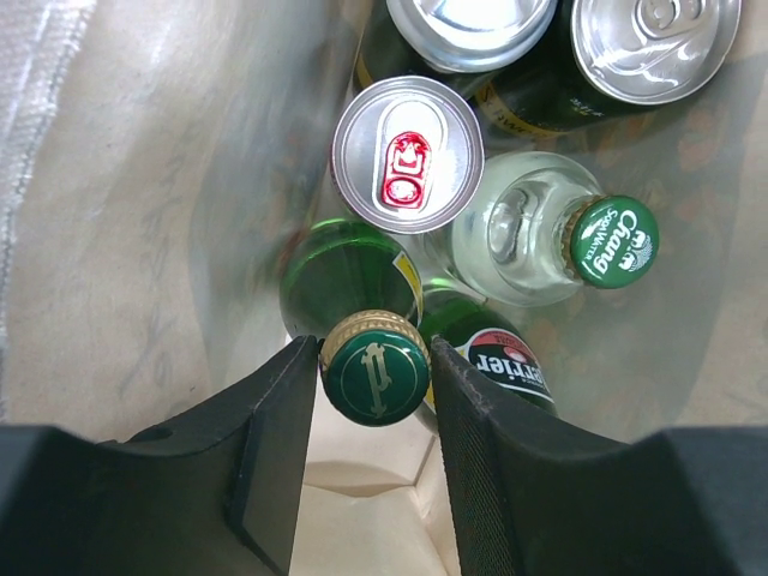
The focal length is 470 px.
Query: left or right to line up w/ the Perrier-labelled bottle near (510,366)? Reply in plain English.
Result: From what I can see, right.
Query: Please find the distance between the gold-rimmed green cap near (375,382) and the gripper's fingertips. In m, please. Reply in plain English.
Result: Distance is 0.036 m.
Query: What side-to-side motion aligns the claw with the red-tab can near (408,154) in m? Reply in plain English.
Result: About 0.012 m to the right, I think.
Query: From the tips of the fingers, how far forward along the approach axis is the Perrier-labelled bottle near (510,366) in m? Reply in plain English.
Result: About 0.013 m along the axis.
